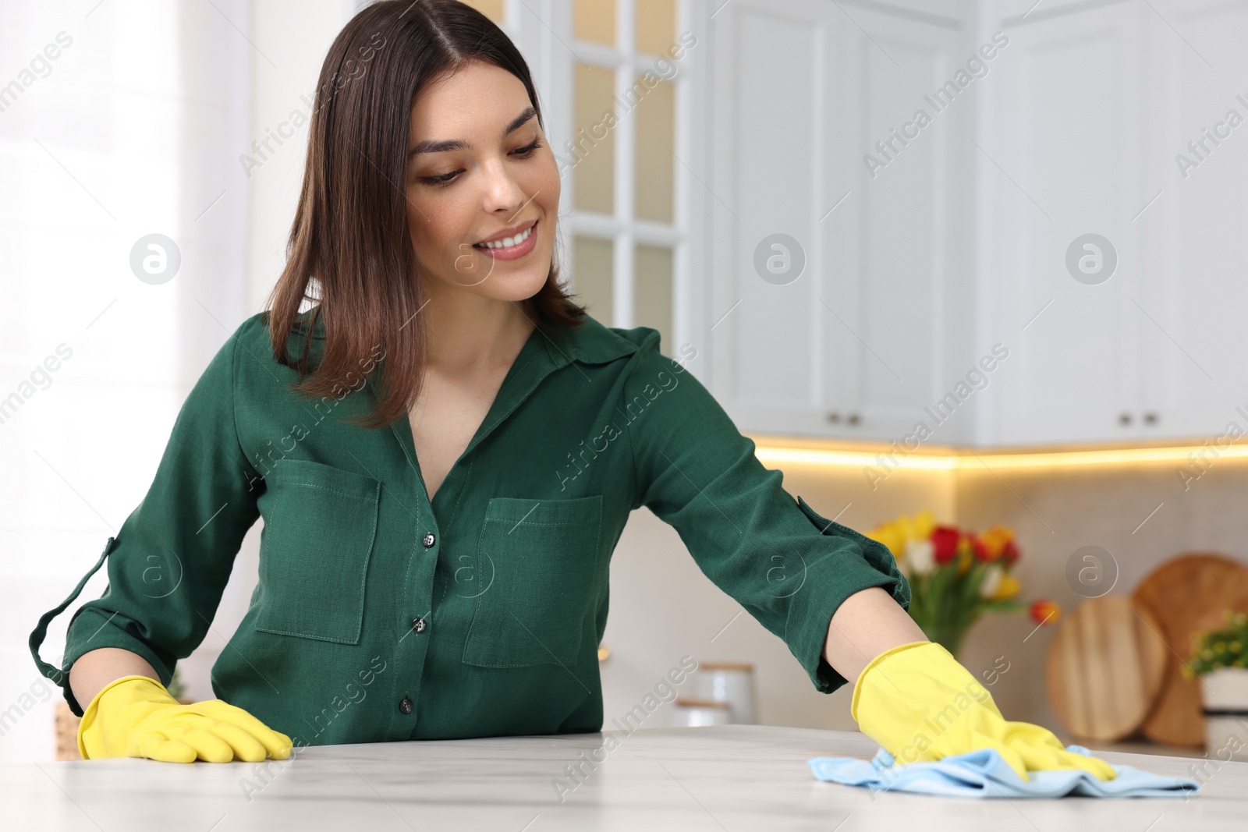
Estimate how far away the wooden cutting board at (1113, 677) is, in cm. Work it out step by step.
Edge pixels: (1108, 594), (1108, 741)
Real span ≈ 31.9 cm
Span in the image = 741 − 594 = 147 px
Focal length ≈ 1310 px
Distance = focal length × real span ÷ span in the image = 1310 × 31.9 ÷ 147 = 284.3 cm
